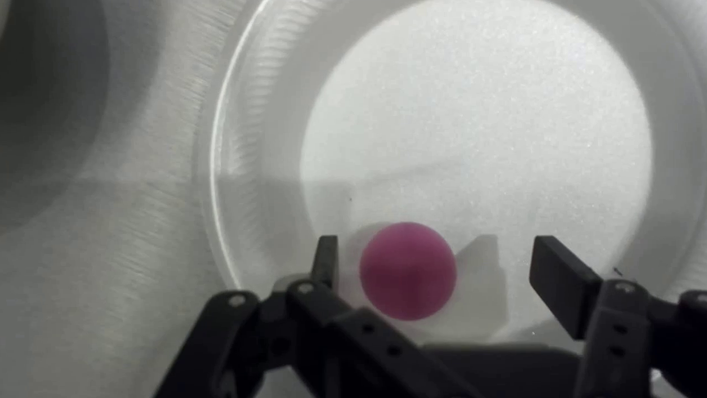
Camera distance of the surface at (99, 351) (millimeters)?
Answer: 204 mm
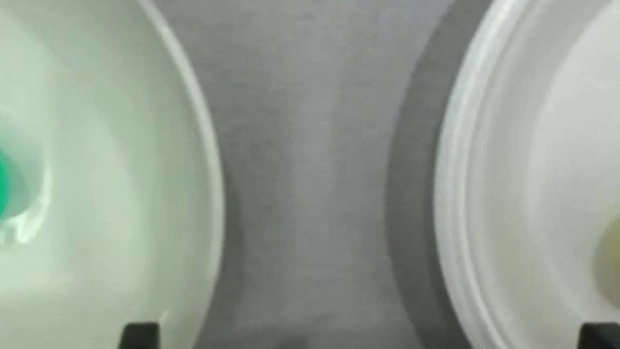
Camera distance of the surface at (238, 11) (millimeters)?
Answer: 265 mm
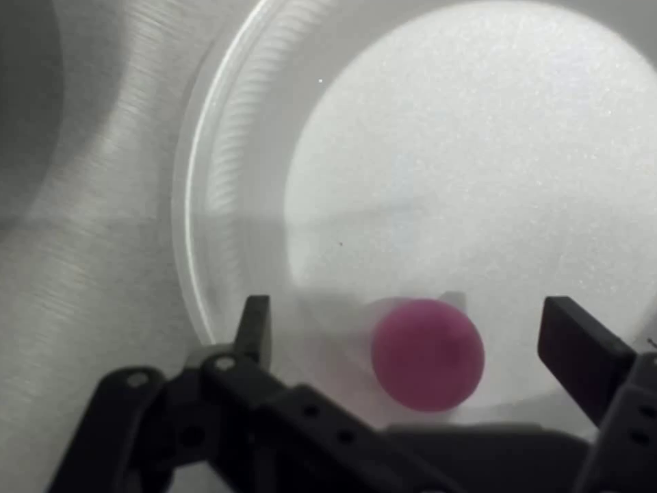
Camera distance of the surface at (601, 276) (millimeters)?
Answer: 209 mm
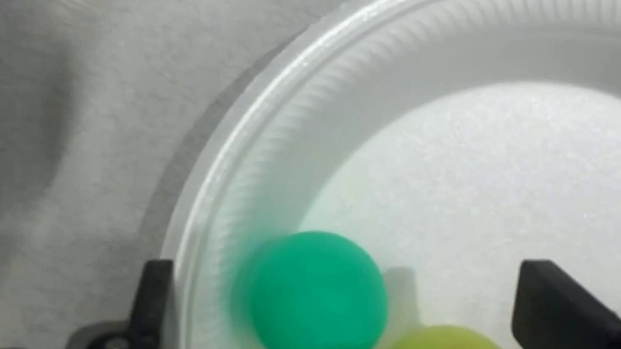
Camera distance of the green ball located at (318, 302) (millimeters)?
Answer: 181 mm
